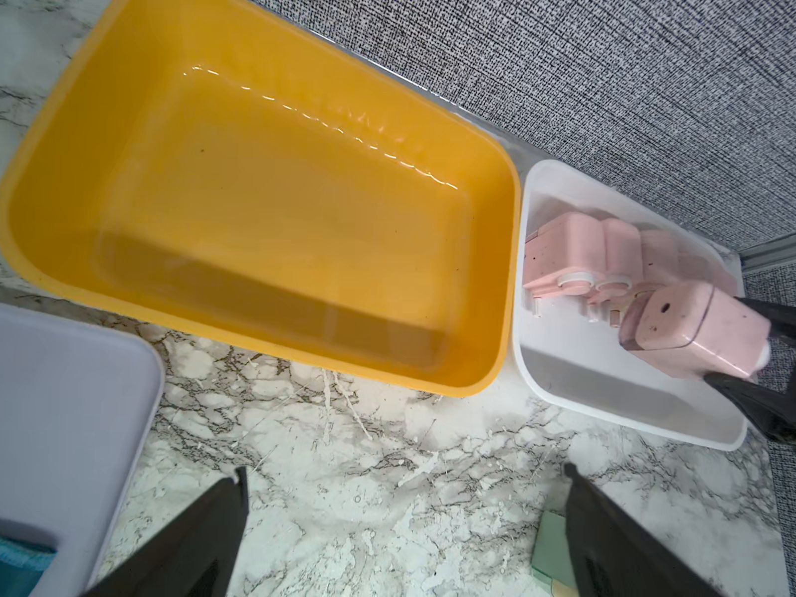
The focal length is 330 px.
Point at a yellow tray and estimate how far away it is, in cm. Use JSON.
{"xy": [239, 193], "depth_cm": 29.7}
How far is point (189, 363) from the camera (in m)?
0.260
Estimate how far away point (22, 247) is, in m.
0.187
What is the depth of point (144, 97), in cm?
27.2
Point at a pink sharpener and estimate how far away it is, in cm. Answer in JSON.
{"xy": [690, 330], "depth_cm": 24.4}
